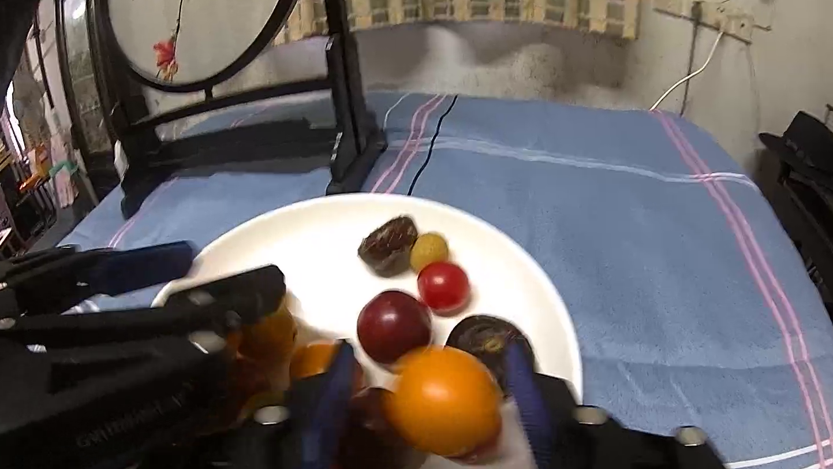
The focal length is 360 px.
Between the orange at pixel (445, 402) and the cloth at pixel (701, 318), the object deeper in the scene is the cloth.
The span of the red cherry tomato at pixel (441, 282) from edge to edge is 1.1in.
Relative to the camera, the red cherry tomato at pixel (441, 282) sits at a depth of 7.7in.
